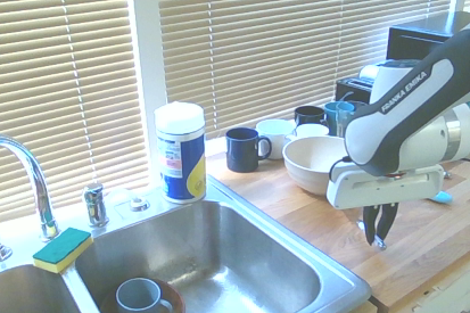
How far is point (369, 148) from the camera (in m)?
0.585
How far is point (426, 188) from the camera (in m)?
0.771
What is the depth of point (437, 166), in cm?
74.5
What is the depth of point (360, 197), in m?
0.761
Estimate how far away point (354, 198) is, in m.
0.761
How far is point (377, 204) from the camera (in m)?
0.775
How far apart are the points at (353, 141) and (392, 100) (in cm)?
8.4
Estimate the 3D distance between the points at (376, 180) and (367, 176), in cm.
2.1
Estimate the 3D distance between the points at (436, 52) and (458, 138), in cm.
16.7
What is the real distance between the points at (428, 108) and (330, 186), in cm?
28.3
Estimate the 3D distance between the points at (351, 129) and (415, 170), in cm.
20.7
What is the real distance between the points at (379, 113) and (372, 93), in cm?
13.6
